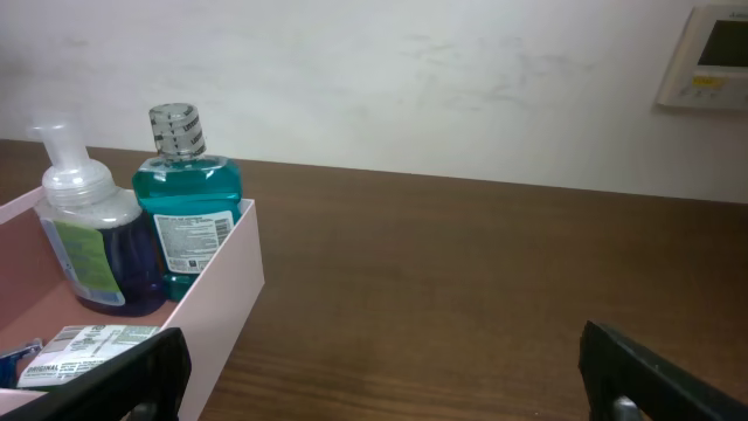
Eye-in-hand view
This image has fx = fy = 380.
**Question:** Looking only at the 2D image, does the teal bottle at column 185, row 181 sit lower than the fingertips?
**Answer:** No.

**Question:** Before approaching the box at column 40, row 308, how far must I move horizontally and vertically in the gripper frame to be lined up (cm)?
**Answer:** 29.2cm left and 14.5cm down.

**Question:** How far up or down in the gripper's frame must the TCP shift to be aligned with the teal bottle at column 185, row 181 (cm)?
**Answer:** 2.6cm down.

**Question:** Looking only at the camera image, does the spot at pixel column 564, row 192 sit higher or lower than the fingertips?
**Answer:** Higher.

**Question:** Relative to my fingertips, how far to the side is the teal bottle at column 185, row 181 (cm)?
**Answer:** 13.8cm left.

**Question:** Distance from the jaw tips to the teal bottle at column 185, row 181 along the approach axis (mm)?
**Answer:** 190mm.

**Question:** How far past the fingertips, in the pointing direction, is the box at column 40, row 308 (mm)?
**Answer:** 190mm.

